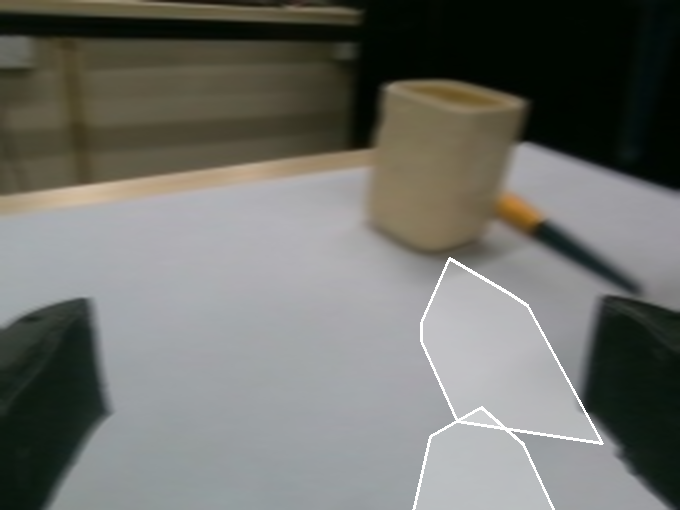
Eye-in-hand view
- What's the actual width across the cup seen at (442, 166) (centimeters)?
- about 9.8 centimeters
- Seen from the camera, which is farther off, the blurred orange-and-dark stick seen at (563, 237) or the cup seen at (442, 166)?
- the blurred orange-and-dark stick
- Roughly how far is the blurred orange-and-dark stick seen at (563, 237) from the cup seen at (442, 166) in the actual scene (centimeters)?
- about 13.6 centimeters
